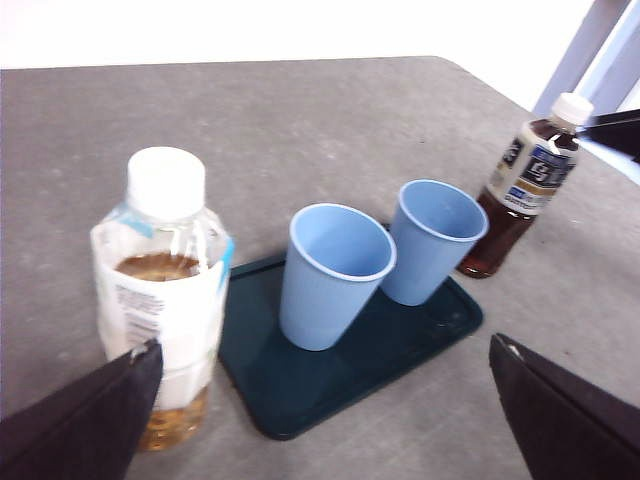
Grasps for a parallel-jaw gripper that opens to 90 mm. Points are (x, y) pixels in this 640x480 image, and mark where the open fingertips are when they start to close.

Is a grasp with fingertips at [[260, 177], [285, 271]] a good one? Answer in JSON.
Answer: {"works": false, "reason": "misses"}

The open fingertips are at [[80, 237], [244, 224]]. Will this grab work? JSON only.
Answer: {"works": true}

